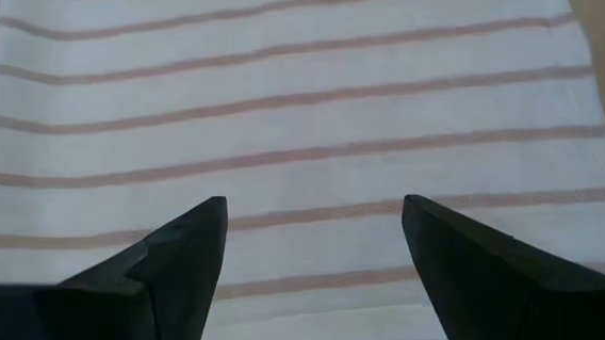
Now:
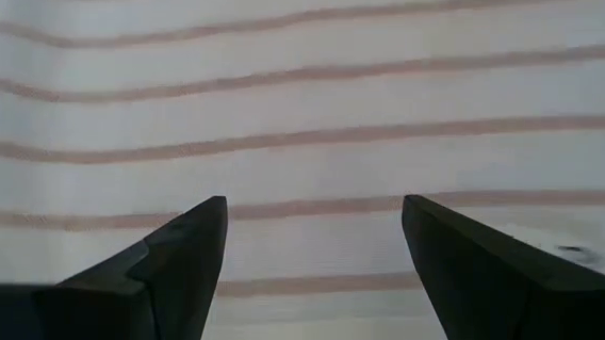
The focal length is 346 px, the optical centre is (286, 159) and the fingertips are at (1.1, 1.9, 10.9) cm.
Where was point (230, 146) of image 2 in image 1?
[213, 167]
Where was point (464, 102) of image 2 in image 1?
[417, 122]
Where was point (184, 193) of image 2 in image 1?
[171, 211]
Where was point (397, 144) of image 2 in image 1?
[363, 159]
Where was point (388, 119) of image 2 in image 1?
[352, 139]
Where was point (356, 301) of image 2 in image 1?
[343, 297]
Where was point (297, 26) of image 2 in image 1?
[266, 59]
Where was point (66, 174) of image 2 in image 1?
[61, 198]
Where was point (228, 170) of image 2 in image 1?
[213, 187]
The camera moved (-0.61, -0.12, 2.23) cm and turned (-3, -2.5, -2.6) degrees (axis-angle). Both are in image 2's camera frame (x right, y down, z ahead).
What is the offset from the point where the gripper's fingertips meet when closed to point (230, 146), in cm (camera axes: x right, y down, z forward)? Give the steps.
In image 1: (213, 167)
Lens distortion: small
Corrected for the turn = (213, 167) rotated by (3, 2.5, 2.6) degrees = (229, 146)
Disparity in x = 229 - 230 = -1 px, too small to triangulate
Estimated depth ≈ 16.5 cm
Right of the camera = (x - centre x) × depth / focal length = (230 - 286) × 16.5 / 346 = -2.7 cm
Down from the camera = (y - centre y) × depth / focal length = (146 - 159) × 16.5 / 346 = -0.6 cm
Offset = (right, down, depth) - fingertips = (-2.7, -0.6, 16.5) - (1.1, 1.9, 10.9) = (-3.8, -2.5, 5.6) cm
Would the fingertips close on that exact spot? no
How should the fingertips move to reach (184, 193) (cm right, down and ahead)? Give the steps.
In image 1: (171, 211)
Lens distortion: small
Corrected for the turn = (171, 211) rotated by (3, 2.5, 2.6) degrees = (186, 187)
Disparity in y = 187 - 193 = -6 px, too small to triangulate
Estimated depth ≈ 16.2 cm
Right of the camera = (x - centre x) × depth / focal length = (184 - 286) × 16.2 / 346 = -4.8 cm
Down from the camera = (y - centre y) × depth / focal length = (193 - 159) × 16.2 / 346 = 1.6 cm
Offset = (right, down, depth) - fingertips = (-4.8, 1.6, 16.2) - (1.1, 1.9, 10.9) = (-5.9, -0.3, 5.3) cm
Would the fingertips close on that exact spot? no
